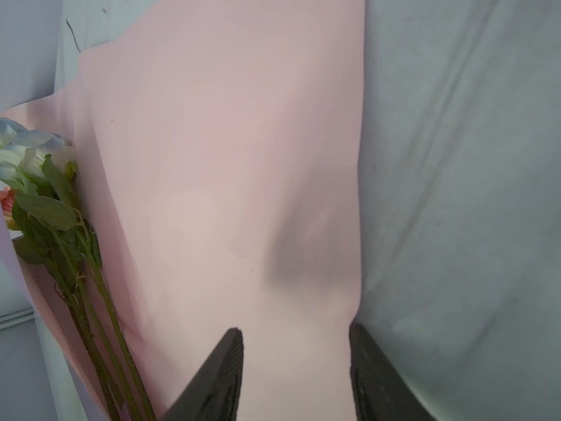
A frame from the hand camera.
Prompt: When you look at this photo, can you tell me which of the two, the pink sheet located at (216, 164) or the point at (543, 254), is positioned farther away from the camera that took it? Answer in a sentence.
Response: The pink sheet located at (216, 164) sits farther back.

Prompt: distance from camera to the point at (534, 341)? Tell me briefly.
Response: About 6.2 cm from the camera.

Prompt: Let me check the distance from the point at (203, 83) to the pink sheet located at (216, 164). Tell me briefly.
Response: Estimated: 4.3 cm.

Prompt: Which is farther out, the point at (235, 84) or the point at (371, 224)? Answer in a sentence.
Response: The point at (235, 84) is deeper.

